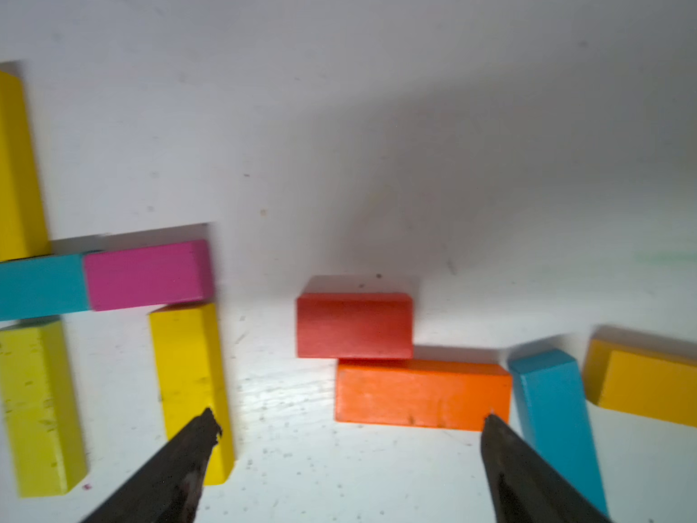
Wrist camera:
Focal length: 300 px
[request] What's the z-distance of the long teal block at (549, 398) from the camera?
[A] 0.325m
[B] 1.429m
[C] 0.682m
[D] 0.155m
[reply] D
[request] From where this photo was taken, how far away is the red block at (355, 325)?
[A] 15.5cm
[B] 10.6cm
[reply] A
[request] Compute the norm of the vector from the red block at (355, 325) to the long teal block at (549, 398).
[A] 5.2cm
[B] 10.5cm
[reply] B
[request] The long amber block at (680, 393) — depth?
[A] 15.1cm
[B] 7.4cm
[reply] A
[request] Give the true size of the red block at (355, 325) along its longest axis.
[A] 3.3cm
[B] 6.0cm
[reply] B
